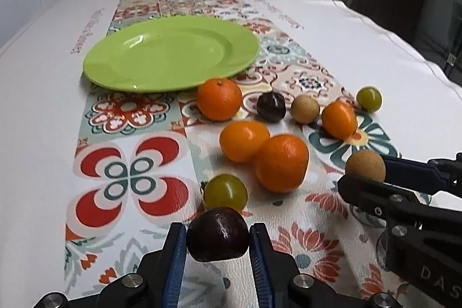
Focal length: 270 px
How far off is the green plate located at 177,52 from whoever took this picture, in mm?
I'd say 323 mm.
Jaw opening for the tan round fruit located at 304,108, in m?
The tan round fruit located at 304,108: about 0.025 m.
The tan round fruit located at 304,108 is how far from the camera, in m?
About 0.221 m from the camera.
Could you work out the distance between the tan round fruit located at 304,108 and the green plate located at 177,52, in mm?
~187 mm
